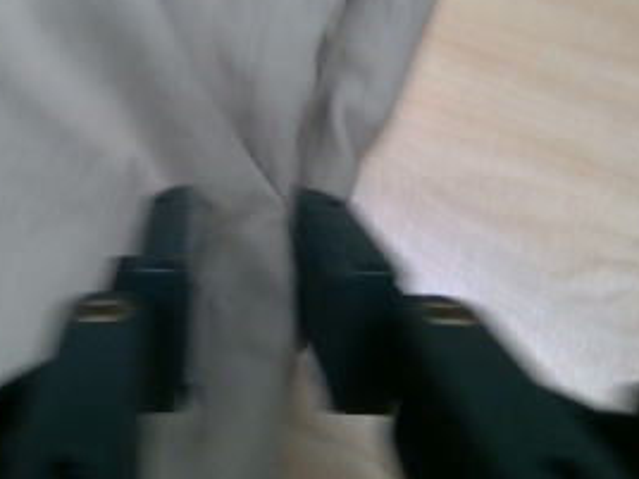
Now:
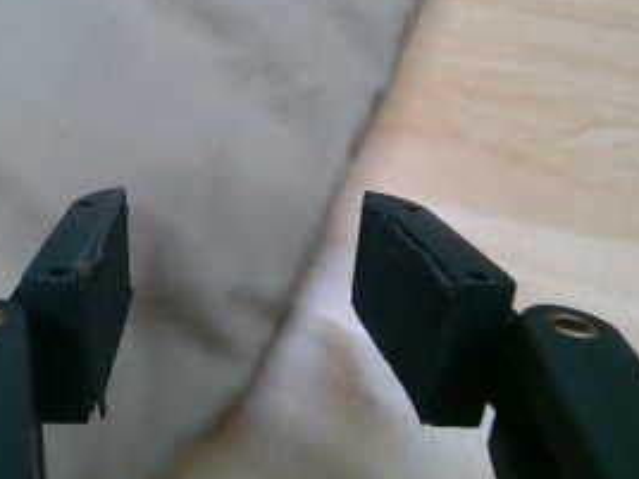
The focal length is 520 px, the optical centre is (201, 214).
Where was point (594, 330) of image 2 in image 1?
on the gripper
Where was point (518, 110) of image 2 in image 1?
[505, 235]
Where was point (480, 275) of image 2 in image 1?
on the gripper
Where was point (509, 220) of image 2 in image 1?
hidden
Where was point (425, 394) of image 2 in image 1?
on the gripper
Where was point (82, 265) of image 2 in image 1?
on the gripper
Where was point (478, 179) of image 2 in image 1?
hidden
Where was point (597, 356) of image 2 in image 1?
on the gripper
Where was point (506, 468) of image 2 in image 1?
on the gripper
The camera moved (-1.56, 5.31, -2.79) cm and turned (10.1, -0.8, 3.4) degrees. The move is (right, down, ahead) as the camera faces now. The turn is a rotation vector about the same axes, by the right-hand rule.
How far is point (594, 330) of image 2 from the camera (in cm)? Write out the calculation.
Same point in image 1: it moves with the camera, so can't triangulate
Estimated depth ~ 6.5 cm
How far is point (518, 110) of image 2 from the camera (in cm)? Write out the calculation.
Same point in image 1: (505, 235)
Lens distortion: small
Corrected for the turn = (505, 235) rotated by (-10.1, 0.8, -3.4) degrees = (525, 310)
Parallax in y = 310 - 110 = 200 px
Pixels from centre = 310 - 214 = 96 px
Depth = (focal length * move down - pixels from centre * move ahead) / parallax = (520 * 5.31 - 96 * (-2.79)) / 200 = (2761.2 - (-267.84)) / 200 = 3029.04 / 200 = 15.1 cm
